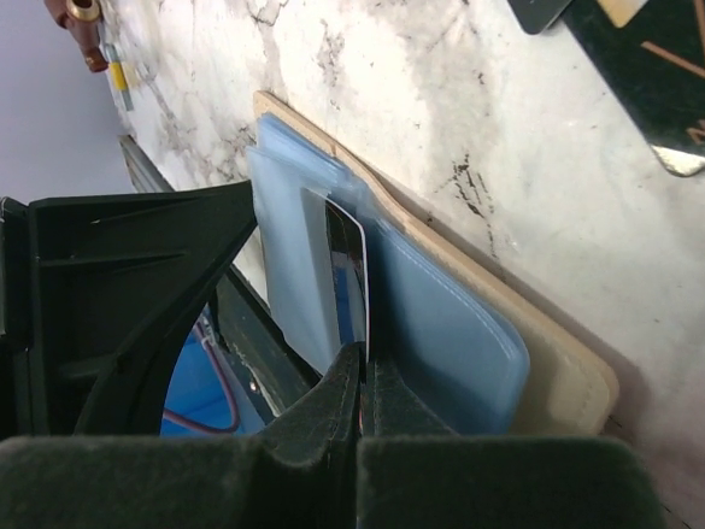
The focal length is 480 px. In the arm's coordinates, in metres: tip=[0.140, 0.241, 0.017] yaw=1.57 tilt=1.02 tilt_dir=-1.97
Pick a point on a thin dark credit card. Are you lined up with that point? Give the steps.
Thin dark credit card: pixel (687, 65)
Going straight down, the gripper lands at: (392, 344)
Gap right in the image ≈ 0.070 m
Gap up in the image ≈ 0.087 m
Image right, in the arm's axes = (cos(yaw), sin(yaw)) = (cos(1.57), sin(1.57)) = (0.001, 1.000)
Image up, in the arm's axes = (-sin(yaw), cos(yaw)) = (-1.000, 0.001)
Move = gap right * image right + gap up * image up = 0.070 * (0.001, 1.000) + 0.087 * (-1.000, 0.001) = (-0.087, 0.070) m
New position = tip + move = (0.140, 0.241) + (-0.087, 0.070) = (0.053, 0.311) m
Distance to move = sqrt((-0.087)^2 + 0.070^2) = 0.112 m
Lined up (within 0.02 m)? 0.112 >= 0.02, so no
